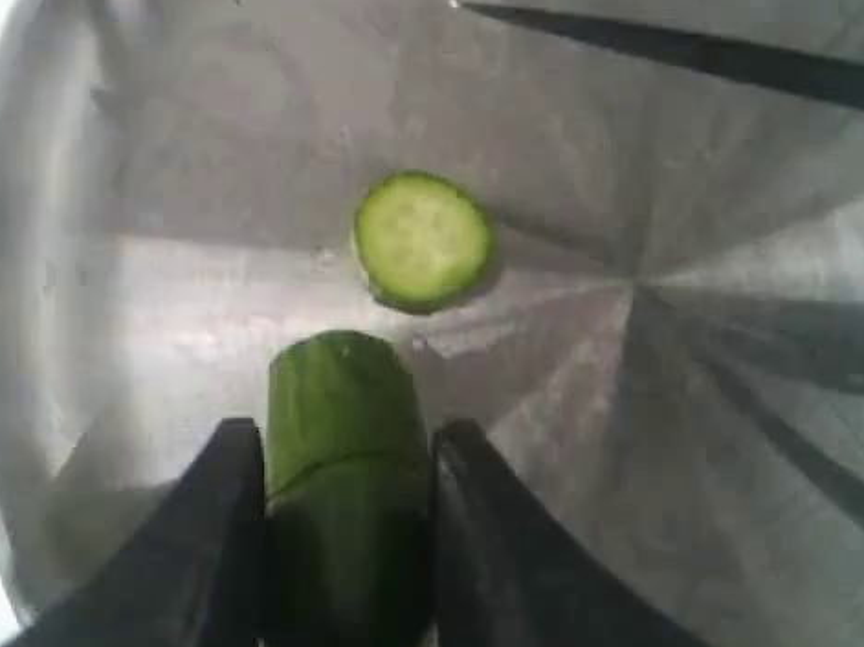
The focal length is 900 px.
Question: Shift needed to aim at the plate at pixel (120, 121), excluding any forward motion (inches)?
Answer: left 1.8 inches, up 1.2 inches

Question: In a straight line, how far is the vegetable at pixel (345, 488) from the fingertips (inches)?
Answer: 0.6 inches

